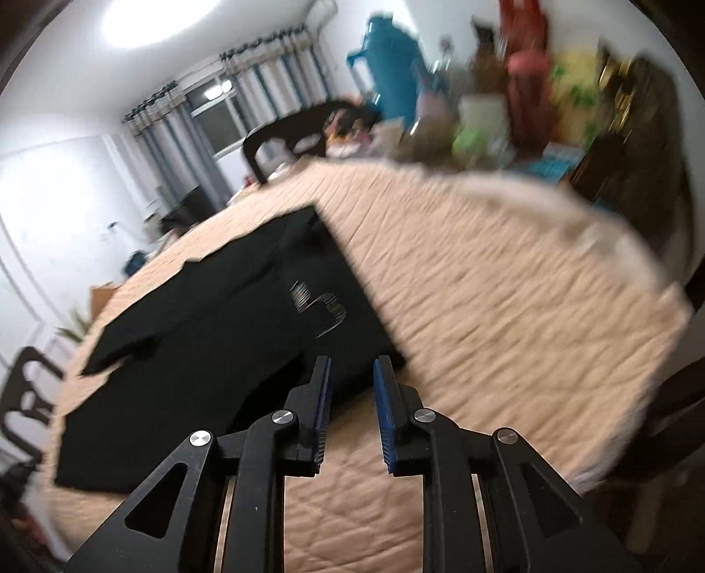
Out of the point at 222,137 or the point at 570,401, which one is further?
the point at 222,137

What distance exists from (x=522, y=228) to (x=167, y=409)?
0.398 m

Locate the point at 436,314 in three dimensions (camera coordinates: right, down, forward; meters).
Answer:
(0.069, 0.013, 0.205)

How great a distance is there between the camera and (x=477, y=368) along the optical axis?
15.9cm

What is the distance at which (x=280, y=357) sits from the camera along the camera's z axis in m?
0.215

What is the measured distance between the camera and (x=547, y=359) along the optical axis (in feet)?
0.457

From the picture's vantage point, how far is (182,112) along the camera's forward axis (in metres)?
2.759

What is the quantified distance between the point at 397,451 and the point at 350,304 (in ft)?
0.557

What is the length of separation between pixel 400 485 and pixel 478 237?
8.90 inches

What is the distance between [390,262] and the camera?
27.4 cm

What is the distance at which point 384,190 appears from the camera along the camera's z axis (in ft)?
1.246

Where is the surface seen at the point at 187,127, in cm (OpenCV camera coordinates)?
(-241.2, -253.4, 293.3)

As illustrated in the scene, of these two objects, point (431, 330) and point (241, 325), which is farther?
point (241, 325)

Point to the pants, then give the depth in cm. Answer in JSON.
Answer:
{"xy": [211, 334], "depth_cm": 27.3}

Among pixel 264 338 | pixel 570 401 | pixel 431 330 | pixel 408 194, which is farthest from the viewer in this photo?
pixel 408 194

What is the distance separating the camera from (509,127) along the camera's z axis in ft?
1.141

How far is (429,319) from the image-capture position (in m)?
0.203

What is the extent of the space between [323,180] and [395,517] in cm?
56.8
